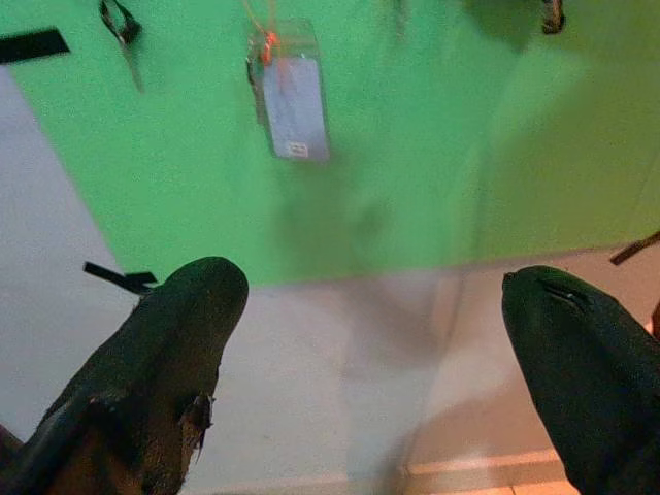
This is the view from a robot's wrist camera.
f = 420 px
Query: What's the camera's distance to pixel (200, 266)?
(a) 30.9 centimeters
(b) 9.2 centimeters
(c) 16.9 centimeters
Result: (b)
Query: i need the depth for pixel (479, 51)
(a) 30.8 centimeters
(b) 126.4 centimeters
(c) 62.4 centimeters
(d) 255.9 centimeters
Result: (a)
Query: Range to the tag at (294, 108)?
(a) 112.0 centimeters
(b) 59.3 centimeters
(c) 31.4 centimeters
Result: (c)
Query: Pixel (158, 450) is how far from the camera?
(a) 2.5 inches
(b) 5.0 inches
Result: (a)
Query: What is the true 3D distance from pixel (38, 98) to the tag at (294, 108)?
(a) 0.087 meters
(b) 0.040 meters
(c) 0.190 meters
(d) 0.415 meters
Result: (c)
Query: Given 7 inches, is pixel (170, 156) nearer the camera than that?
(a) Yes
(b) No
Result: (b)
